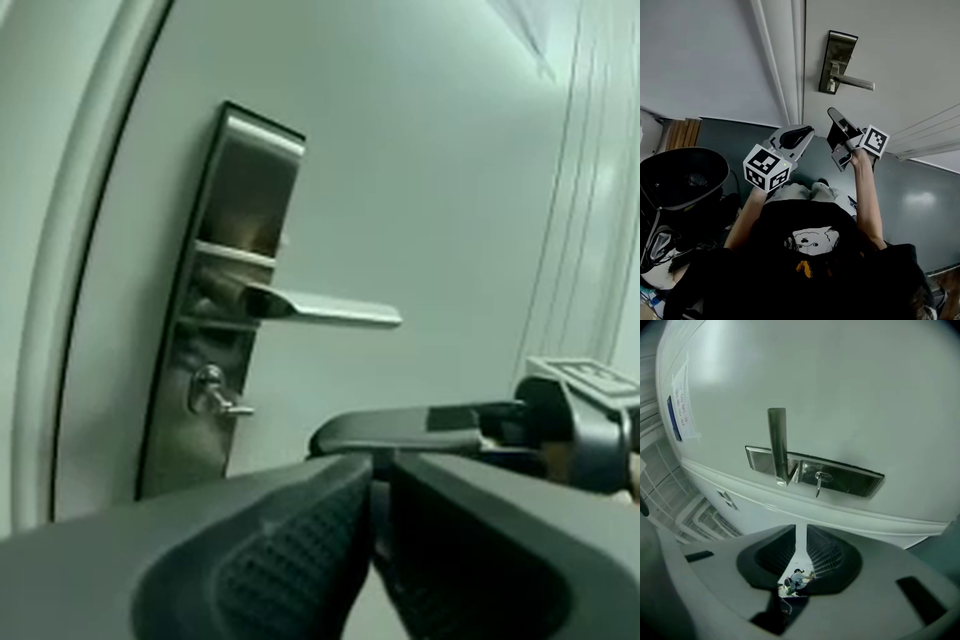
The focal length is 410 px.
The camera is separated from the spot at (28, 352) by 24.1 cm.
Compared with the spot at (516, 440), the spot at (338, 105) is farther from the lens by 12.8 cm.
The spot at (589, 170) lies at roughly 61.6 cm from the camera.
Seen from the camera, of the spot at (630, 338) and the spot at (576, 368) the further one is the spot at (630, 338).
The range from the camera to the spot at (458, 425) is 18.5 cm.
